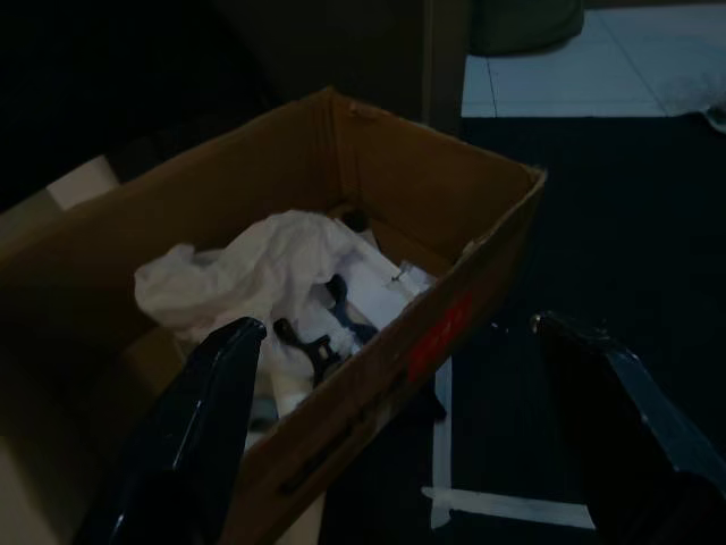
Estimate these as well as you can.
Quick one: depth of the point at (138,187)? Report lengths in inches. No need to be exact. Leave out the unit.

19

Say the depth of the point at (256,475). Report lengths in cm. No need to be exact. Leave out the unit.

30

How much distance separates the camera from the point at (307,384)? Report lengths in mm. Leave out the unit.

466

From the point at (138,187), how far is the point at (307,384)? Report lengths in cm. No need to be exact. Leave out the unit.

27

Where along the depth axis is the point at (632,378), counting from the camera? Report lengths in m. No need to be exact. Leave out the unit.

0.07

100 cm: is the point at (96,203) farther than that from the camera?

Nope

